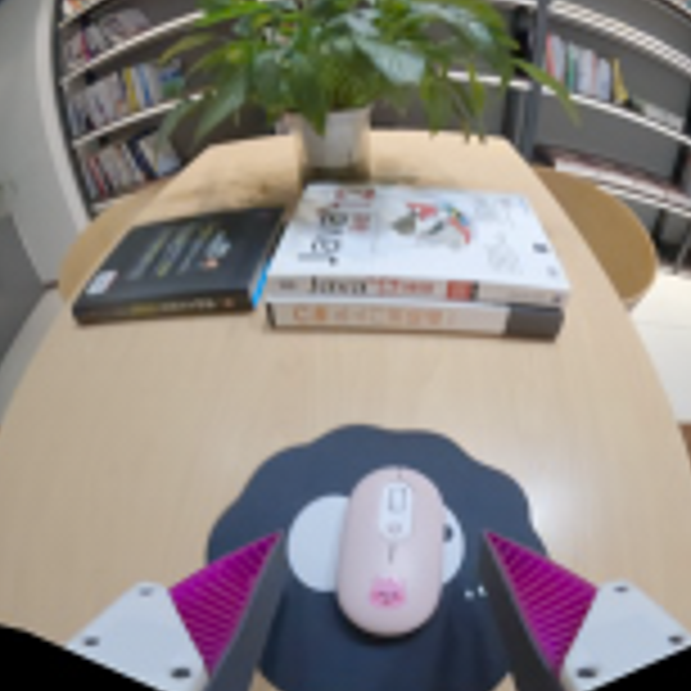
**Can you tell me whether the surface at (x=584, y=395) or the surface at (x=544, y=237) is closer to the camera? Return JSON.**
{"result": "surface at (x=584, y=395)"}

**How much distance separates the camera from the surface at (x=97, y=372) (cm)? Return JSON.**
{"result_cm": 34.7}

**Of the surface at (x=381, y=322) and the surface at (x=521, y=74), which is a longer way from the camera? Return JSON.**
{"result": "surface at (x=521, y=74)"}

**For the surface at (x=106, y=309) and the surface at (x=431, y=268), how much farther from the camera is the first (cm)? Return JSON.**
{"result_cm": 6.0}

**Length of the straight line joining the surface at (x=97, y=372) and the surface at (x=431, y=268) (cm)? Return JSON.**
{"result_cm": 34.1}

